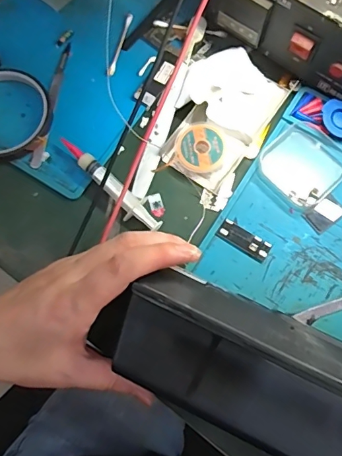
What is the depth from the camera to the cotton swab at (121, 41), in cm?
42.3
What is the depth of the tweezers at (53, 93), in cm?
40.3
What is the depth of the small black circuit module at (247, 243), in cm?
35.9
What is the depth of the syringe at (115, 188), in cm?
36.6
